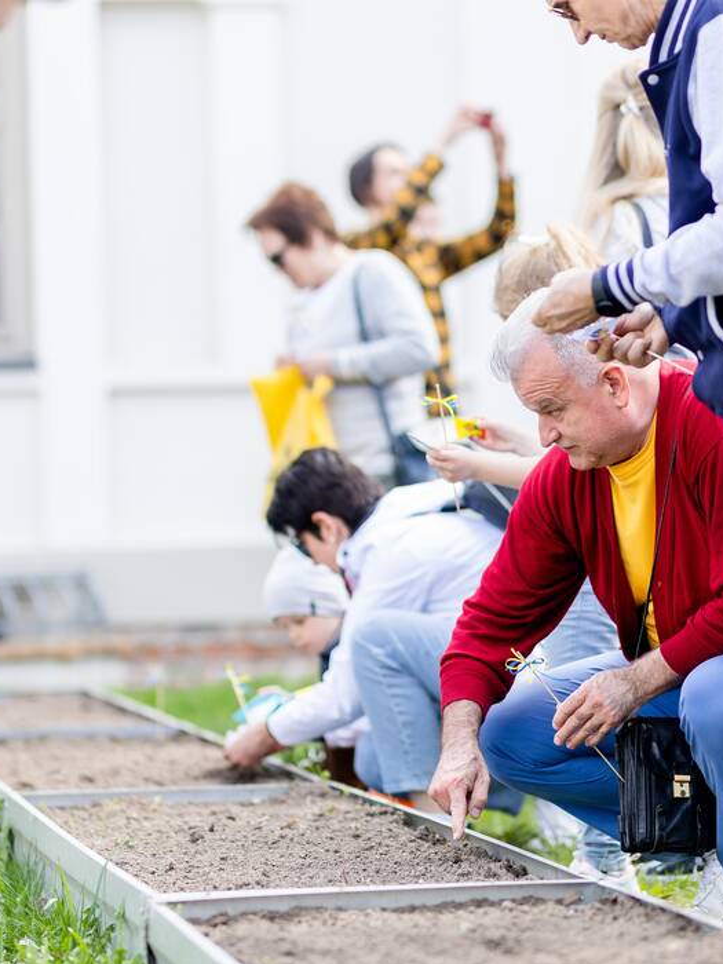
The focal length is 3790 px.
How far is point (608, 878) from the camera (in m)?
7.716
